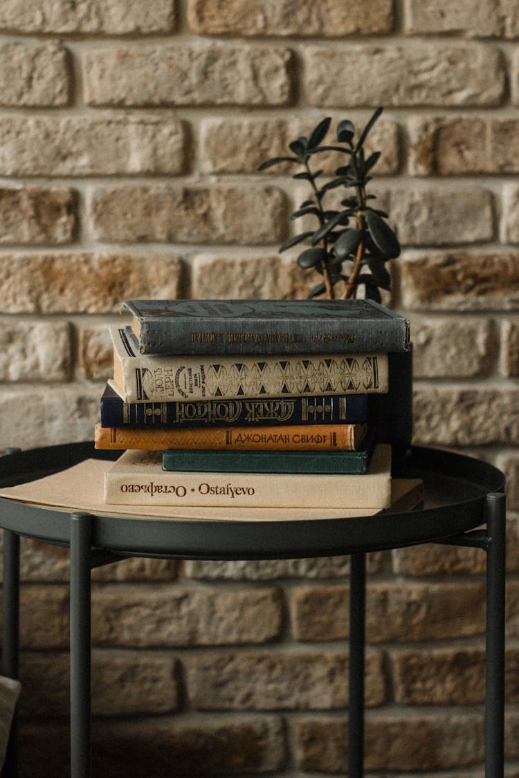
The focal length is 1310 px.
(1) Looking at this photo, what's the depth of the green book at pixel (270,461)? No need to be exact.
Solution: 1020 mm or so.
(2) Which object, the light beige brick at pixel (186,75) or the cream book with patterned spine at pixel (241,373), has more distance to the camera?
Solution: The light beige brick is further away.
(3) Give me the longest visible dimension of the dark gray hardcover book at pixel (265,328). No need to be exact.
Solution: Maybe 214 mm.
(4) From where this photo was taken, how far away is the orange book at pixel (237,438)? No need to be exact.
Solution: It's 1027 mm away.
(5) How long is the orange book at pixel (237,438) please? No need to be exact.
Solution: Maybe 212 mm.
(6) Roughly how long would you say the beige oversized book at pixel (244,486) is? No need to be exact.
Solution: 221 mm or so.
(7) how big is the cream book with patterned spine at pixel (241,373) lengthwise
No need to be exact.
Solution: around 213 mm
